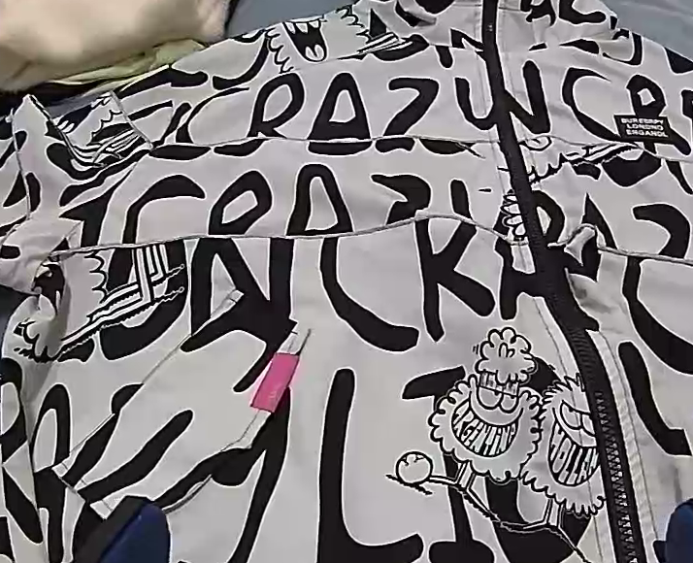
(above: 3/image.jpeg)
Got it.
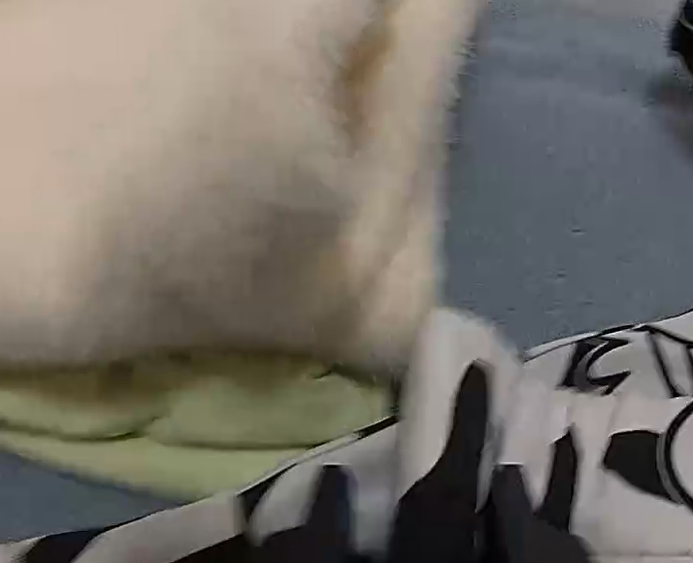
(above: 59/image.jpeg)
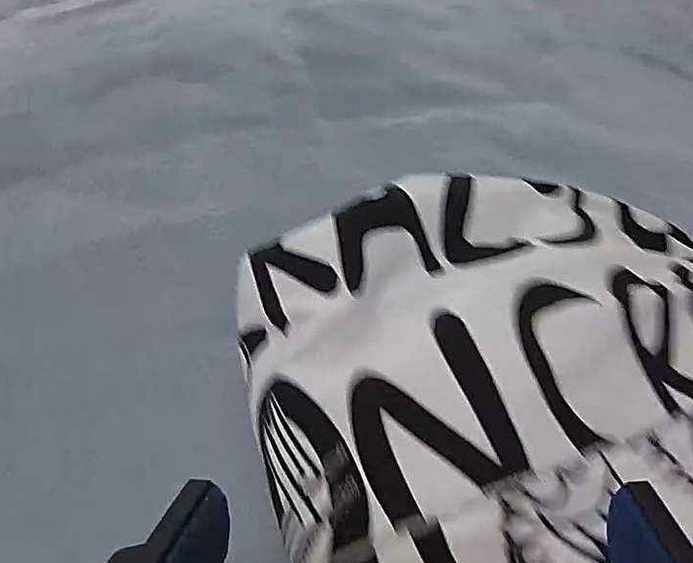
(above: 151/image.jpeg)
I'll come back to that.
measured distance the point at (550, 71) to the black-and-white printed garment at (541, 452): 14.6 inches.
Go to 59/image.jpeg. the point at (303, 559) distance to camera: 3.2 inches.
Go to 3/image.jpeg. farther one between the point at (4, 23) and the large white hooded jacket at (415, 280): The point at (4, 23).
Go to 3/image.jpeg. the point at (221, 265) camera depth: 13.9 inches.
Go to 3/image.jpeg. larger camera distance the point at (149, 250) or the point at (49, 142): The point at (49, 142).
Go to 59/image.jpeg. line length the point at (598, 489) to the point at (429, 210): 3.0 inches.
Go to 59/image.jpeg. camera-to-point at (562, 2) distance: 12.6 inches.
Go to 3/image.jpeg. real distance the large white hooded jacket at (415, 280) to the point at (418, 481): 4.8 inches.
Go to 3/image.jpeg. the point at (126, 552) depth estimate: 3.3 inches.
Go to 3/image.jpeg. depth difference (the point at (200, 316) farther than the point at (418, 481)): 3.3 inches.
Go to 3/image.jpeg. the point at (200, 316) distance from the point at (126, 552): 10.2 inches.
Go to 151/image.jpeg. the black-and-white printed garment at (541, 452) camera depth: 9.0 inches.
